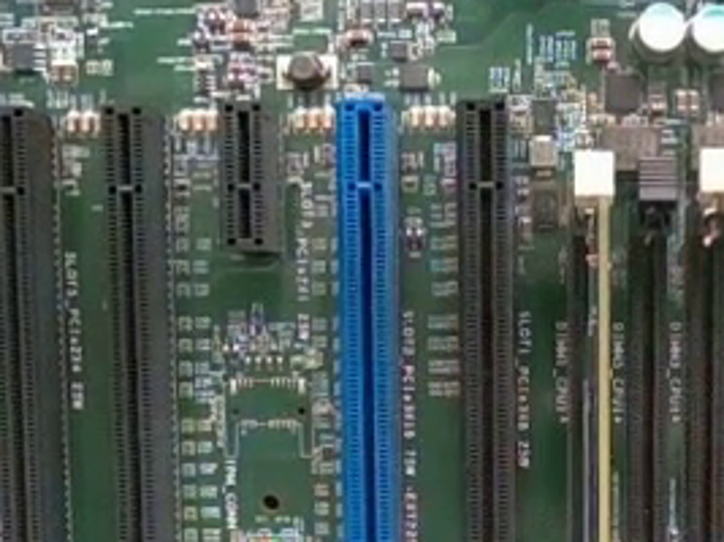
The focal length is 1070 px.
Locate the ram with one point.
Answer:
(606, 453)

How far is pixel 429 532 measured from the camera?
0.191 meters

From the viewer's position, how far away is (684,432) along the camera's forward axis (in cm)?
18.3

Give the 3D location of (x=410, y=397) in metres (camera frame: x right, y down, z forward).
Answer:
(0.009, 0.023, 0.193)

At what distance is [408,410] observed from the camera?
19.3cm

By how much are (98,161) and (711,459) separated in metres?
0.122

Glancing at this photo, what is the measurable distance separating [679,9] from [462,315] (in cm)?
6.6

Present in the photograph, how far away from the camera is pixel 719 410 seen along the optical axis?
181 mm

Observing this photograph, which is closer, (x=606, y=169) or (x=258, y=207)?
(x=606, y=169)

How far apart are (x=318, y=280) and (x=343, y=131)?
0.027m

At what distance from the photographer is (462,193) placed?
18.7cm

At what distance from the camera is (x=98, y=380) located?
0.203 m

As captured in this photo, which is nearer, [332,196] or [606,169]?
[606,169]

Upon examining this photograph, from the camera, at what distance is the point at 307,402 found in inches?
7.72

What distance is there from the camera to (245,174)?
0.193 metres

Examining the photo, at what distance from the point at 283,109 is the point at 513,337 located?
0.058 metres

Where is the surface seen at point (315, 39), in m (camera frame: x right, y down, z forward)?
(-0.007, -0.040, 0.200)

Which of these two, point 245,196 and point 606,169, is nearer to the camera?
point 606,169
